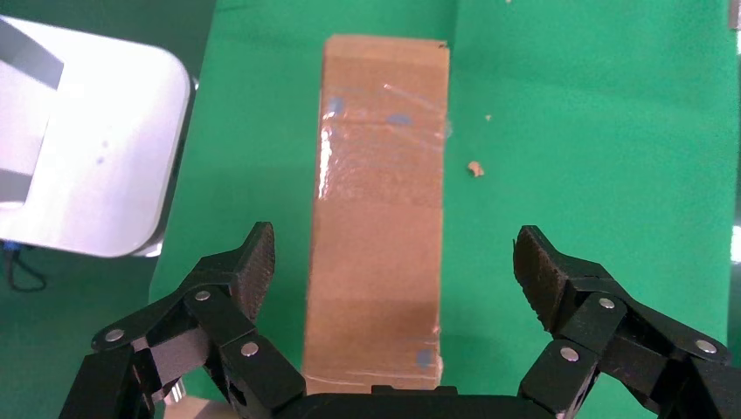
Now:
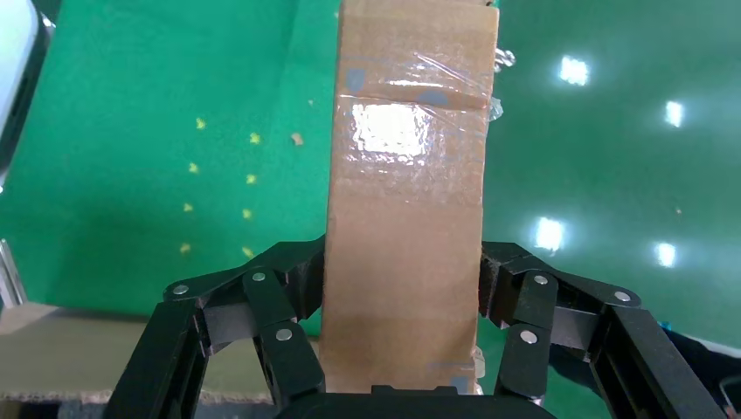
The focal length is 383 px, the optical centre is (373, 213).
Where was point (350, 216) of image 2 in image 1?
moved
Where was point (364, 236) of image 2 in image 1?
moved
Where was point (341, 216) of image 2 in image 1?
moved
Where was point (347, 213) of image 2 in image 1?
moved
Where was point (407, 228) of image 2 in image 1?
moved
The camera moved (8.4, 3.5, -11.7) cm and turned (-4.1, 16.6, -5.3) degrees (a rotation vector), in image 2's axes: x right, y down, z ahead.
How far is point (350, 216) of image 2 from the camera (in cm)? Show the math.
Match in image 1: it moved, so can't triangulate
Depth ≈ 12.3 cm
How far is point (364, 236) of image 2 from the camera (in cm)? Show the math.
Match in image 1: it moved, so can't triangulate
Depth ≈ 12.3 cm
